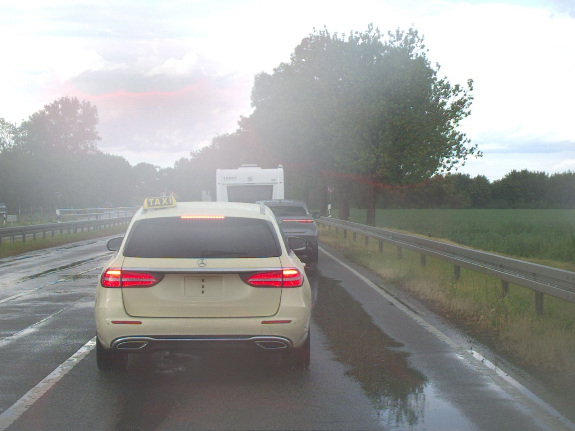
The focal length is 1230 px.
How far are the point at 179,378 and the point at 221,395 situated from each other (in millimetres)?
356

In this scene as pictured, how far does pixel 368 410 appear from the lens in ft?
28.8

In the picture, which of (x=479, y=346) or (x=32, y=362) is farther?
(x=479, y=346)

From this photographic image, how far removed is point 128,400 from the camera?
9340mm

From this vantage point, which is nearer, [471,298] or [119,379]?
[119,379]

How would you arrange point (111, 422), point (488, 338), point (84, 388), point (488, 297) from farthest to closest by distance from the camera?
point (488, 297) → point (488, 338) → point (84, 388) → point (111, 422)

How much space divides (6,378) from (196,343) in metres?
1.88

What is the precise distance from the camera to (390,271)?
2430 cm

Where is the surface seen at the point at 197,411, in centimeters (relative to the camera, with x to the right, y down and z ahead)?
(-65, 141, 891)

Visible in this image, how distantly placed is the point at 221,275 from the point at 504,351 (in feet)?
12.4

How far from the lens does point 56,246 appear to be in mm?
43012

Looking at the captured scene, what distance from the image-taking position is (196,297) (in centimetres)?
962

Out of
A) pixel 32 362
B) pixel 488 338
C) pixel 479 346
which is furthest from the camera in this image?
pixel 488 338

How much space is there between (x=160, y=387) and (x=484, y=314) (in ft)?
20.9

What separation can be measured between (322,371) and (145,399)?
1.39 meters

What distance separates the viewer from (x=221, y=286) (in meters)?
9.73

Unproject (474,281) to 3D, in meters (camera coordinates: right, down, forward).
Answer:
(3.06, 1.08, 20.13)

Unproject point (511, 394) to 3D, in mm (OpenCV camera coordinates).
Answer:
(1715, 1359, 9426)

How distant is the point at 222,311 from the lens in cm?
961

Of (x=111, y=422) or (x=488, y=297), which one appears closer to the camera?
(x=111, y=422)

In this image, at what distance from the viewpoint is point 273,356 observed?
9.61 metres

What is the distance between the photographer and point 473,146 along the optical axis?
66.8 meters

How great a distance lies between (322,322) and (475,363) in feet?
6.15
